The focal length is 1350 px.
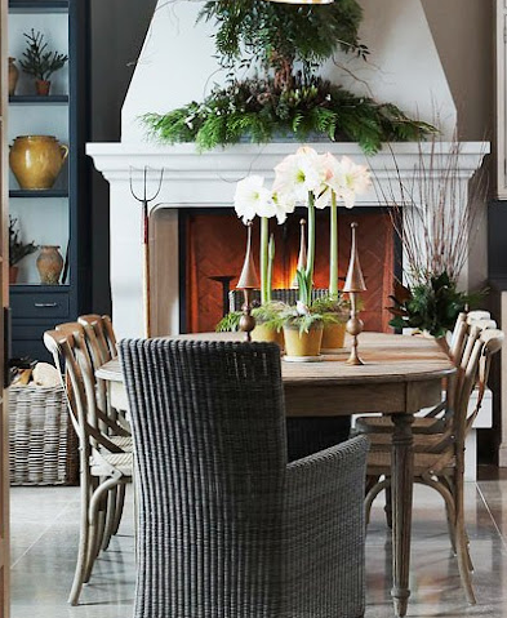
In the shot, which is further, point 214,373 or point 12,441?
point 12,441

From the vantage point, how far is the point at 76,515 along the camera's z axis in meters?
5.92

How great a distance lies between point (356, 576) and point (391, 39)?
376 cm

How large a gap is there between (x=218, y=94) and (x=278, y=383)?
146 inches

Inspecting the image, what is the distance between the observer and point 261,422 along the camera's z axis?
350cm

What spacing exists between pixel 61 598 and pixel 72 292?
2.70 metres

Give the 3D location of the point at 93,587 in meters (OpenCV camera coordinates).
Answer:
(-0.56, 0.97, 4.72)

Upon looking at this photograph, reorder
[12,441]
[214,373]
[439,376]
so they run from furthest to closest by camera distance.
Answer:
[12,441]
[439,376]
[214,373]

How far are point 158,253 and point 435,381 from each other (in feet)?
10.4

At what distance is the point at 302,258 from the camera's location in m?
4.92

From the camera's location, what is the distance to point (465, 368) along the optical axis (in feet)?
15.4

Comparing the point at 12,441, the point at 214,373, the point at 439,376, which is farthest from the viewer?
the point at 12,441

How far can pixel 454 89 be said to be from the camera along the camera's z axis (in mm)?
7573

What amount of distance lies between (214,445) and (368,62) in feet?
12.7

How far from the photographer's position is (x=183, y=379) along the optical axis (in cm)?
354

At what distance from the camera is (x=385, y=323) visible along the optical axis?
7372mm

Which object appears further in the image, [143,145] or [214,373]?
[143,145]

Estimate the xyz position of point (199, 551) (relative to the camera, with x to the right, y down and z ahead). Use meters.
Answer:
(-0.15, 0.66, 3.67)

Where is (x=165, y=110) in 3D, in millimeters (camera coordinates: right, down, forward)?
(-457, -1035, 7027)

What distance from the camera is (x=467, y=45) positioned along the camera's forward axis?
7.57 m

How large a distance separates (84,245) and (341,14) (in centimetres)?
182

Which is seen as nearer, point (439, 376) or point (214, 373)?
point (214, 373)

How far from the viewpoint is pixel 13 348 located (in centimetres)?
696
